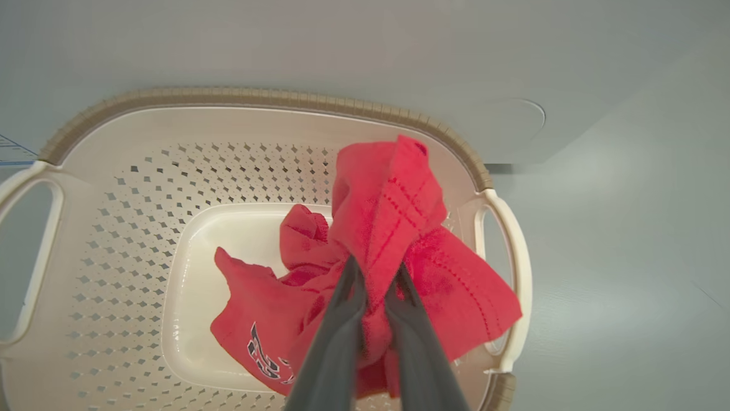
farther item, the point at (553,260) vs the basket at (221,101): the point at (553,260)
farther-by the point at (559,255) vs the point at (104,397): 18 centimeters
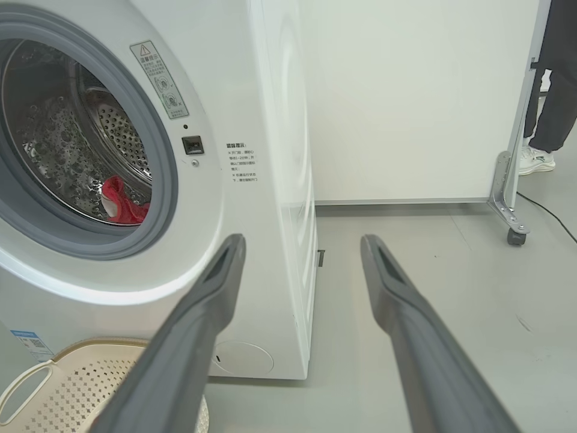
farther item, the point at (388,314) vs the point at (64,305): the point at (64,305)
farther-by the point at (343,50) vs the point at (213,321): 71 centimeters
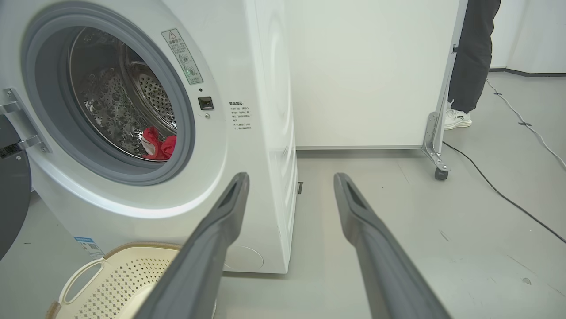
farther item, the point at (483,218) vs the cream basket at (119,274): the point at (483,218)
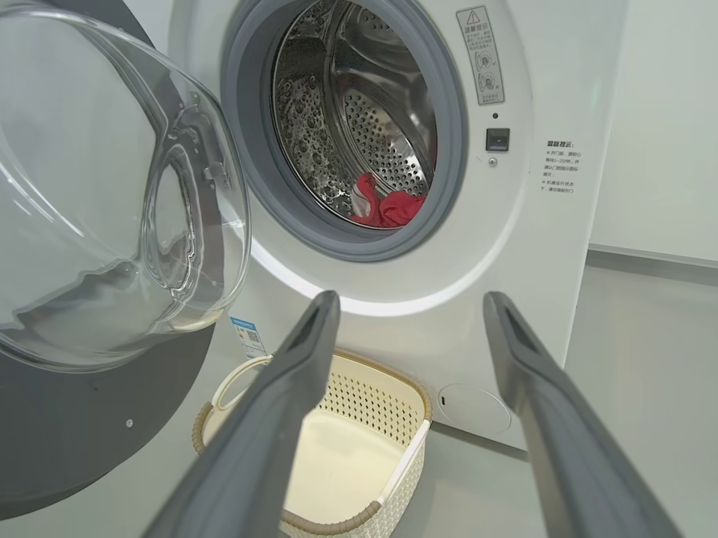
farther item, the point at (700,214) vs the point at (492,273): the point at (700,214)
